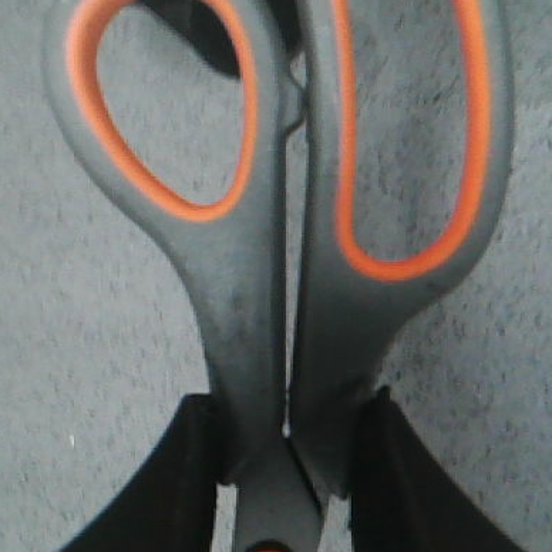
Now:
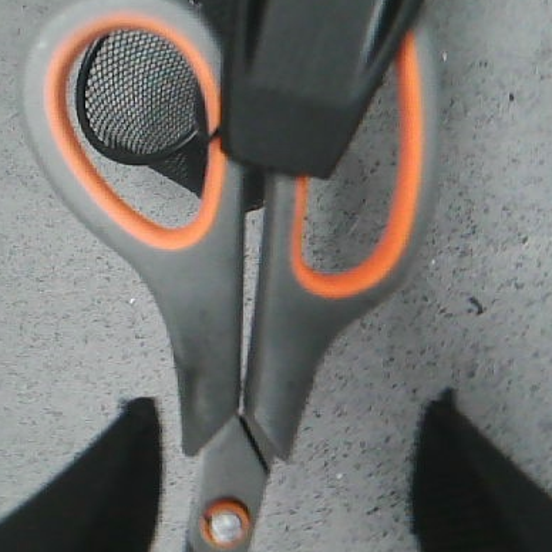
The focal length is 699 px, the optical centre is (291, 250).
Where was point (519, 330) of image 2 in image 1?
[551, 189]
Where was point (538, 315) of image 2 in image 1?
out of view
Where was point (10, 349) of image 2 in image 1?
[10, 227]
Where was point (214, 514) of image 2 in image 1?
moved
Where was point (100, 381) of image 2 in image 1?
[107, 257]
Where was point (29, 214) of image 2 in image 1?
[23, 86]
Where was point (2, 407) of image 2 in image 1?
[4, 286]
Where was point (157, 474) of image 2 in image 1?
on the gripper
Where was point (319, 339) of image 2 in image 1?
moved
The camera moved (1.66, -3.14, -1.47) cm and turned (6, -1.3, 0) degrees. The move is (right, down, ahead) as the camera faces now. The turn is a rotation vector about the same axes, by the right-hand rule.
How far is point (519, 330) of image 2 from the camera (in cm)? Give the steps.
Same point in image 1: (551, 189)
Lens distortion: small
Without the rotation = (551, 189) rotated by (-6, 1.3, 0) degrees = (568, 262)
Shift in y = 262 - 330 = -68 px
Pixels from centre = 262 - 250 = 12 px
Depth = (focal length × move down - pixels from centre × move ahead) / shift = (699 × (-3.14) - 12 × (-1.47)) / (-68) = (-2194.86 - (-17.64)) / (-68) = -2177.22 / (-68) = 32.0 cm
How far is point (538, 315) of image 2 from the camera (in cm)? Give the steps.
Same point in image 1: out of view, so can't triangulate
Depth ≈ 32.2 cm
